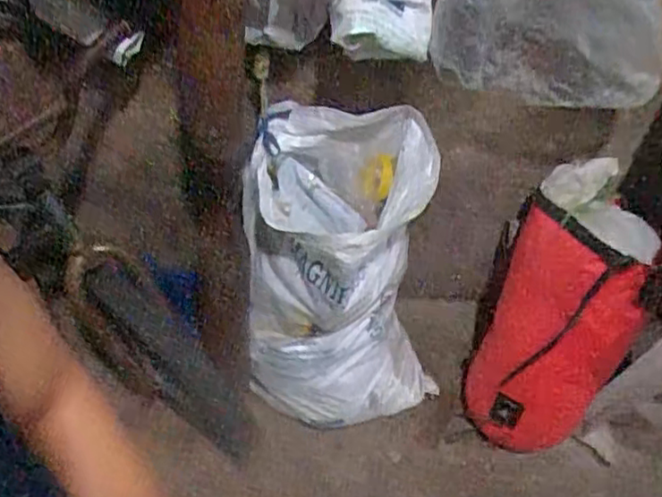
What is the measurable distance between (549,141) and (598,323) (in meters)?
0.348

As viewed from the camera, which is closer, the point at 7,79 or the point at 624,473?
the point at 7,79

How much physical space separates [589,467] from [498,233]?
0.520 meters

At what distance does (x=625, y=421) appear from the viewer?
1.385 m

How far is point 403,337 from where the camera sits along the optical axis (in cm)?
151.7

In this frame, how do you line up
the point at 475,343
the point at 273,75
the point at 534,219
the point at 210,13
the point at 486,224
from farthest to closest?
the point at 475,343, the point at 486,224, the point at 534,219, the point at 273,75, the point at 210,13

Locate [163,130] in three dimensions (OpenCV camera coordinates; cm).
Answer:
(-27.7, -19.5, 109.2)

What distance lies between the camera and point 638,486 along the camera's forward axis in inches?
53.92

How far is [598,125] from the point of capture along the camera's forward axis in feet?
3.371

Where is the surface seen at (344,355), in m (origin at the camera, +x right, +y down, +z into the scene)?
(0.028, 0.213, 1.318)

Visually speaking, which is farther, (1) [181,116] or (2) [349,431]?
(2) [349,431]

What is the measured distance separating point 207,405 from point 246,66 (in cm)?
65.9

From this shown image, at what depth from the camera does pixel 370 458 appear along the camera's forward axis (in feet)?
4.770

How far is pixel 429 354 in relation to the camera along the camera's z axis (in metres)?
1.636

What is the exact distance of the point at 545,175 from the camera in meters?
1.185

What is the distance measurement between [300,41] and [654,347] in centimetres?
81.4

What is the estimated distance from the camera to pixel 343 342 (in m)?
1.295

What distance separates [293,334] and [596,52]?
0.707 meters

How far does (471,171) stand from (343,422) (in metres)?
0.588

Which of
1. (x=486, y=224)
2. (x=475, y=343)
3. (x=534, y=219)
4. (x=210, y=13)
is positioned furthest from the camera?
(x=475, y=343)

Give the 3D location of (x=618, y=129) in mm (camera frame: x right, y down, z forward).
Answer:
(444, -184, 1030)

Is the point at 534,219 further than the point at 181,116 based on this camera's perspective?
Yes

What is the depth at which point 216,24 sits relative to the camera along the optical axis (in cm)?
94.9
